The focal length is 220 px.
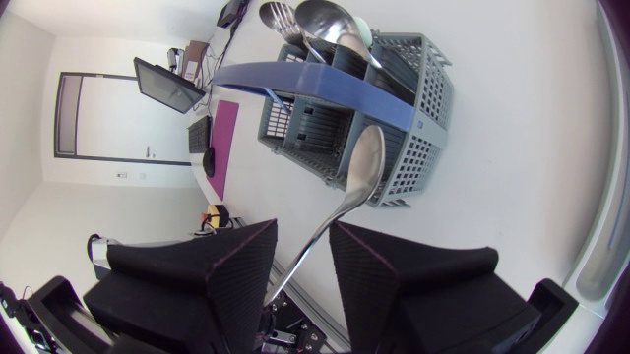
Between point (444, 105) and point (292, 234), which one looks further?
point (292, 234)

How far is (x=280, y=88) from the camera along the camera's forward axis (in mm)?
119

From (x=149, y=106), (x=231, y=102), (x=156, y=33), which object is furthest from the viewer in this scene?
(x=149, y=106)

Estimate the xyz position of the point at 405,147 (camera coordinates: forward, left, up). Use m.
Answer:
(0.156, -0.074, 0.014)

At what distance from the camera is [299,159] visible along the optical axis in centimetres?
25.5

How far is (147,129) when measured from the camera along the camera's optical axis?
2186mm

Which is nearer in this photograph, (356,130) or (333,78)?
(333,78)

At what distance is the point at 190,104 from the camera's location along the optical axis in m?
1.055

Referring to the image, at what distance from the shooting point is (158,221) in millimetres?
2171

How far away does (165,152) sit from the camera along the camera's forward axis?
7.973 ft

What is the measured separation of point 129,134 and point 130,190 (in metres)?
0.722

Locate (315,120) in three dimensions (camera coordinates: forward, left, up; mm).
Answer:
(299, -13, 61)

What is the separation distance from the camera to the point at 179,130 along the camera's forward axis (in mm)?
2462

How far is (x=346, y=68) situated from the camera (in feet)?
0.794

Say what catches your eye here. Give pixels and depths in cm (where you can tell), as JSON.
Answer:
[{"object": "grey basket", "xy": [413, 108], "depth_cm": 14.6}, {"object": "silver spoon", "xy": [363, 168]}]

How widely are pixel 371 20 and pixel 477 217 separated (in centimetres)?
34.0

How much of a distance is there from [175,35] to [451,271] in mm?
2427

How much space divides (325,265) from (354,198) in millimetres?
304
